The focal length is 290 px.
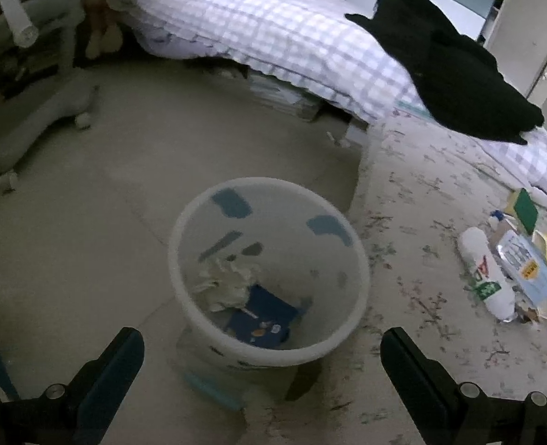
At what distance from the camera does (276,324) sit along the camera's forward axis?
335mm

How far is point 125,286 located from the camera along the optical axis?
0.471m

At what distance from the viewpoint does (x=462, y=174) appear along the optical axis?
15.19 inches

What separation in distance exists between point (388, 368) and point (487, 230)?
0.341 meters

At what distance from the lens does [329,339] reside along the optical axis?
0.201 metres

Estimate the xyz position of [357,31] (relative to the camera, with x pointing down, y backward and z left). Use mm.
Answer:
(-431, -516, -189)

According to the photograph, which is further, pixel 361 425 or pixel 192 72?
pixel 192 72

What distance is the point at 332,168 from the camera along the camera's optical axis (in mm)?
809

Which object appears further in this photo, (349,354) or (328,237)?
(328,237)

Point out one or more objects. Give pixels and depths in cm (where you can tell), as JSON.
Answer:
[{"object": "crumpled white paper", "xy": [226, 283], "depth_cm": 34.0}, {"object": "dark blue packet", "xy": [263, 321], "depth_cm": 33.6}, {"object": "checked cover", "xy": [273, 32], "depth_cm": 59.0}, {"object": "white waste bin", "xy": [347, 302], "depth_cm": 24.5}, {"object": "grey wheeled chair", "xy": [17, 111]}, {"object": "black garment", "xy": [449, 65], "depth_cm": 42.6}]

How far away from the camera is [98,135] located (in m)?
0.704

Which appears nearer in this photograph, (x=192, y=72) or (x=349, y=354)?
(x=349, y=354)

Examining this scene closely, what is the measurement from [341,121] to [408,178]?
29.21 inches

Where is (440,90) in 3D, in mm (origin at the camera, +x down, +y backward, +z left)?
(-253, -427, -312)

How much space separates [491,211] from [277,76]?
22.52 inches

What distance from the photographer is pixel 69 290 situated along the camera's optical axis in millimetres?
436

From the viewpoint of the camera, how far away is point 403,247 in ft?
0.854

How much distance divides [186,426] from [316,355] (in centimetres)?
31.4
